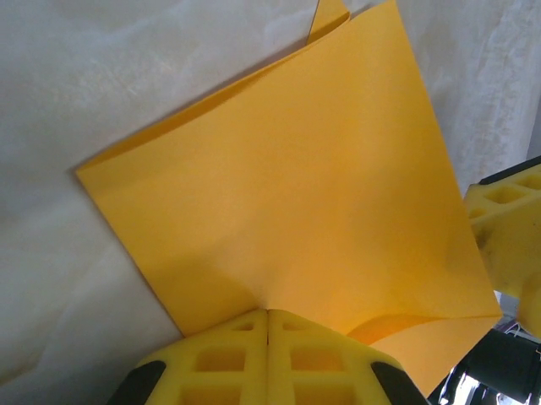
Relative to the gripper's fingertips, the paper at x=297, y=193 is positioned 0.8 centimetres to the right, 3.5 centimetres up and 1.3 centimetres forward.
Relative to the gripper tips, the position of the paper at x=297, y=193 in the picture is higher.
